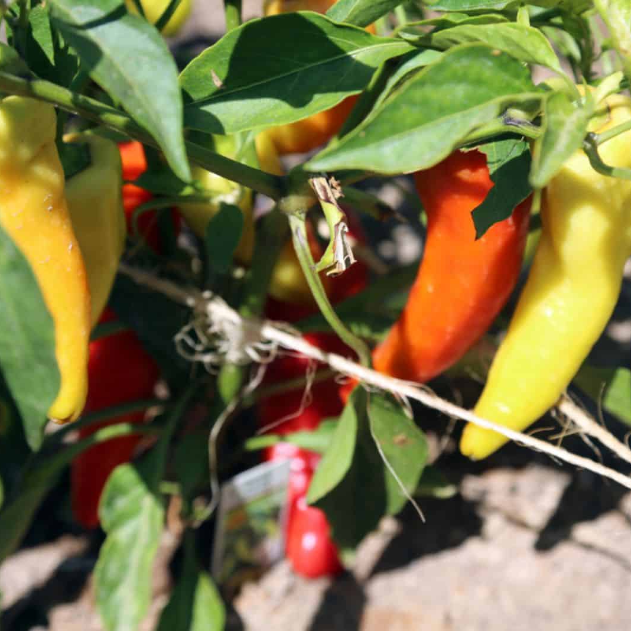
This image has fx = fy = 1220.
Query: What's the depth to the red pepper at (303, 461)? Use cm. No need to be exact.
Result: 54
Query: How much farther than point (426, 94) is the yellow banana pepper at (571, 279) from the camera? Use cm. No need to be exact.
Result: 8
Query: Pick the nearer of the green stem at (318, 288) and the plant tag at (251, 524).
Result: green stem
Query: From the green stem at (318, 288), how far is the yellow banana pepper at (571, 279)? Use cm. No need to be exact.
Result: 8
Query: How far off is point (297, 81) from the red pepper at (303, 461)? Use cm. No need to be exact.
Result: 23
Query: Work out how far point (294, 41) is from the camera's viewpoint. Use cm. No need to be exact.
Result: 35
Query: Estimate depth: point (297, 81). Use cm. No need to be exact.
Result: 36
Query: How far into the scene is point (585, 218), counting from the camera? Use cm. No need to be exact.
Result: 38
